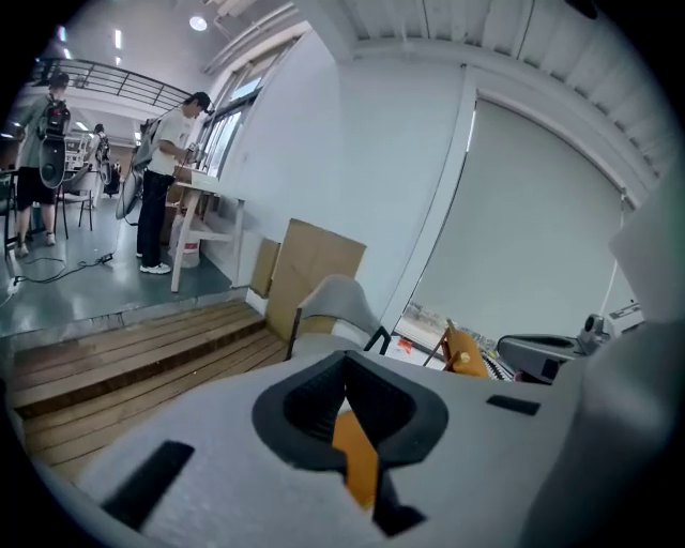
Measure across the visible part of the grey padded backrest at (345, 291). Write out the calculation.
Actual size ≈ 26.6 cm
Endpoints: (339, 318), (349, 277)
Size in pixels = sqrt((349 - 339)^2 + (318 - 277)^2) = 42 px
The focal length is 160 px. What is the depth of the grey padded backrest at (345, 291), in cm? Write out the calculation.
Distance from the camera = focal length * actual size / size in pixels = 160 * 26.6 / 42 = 101.3 cm
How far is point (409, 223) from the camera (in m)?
0.86
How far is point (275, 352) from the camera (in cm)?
104.5
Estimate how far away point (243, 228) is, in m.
1.45
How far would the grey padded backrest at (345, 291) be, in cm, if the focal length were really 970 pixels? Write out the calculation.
Distance from the camera = focal length * actual size / size in pixels = 970 * 26.6 / 42 = 614.3 cm
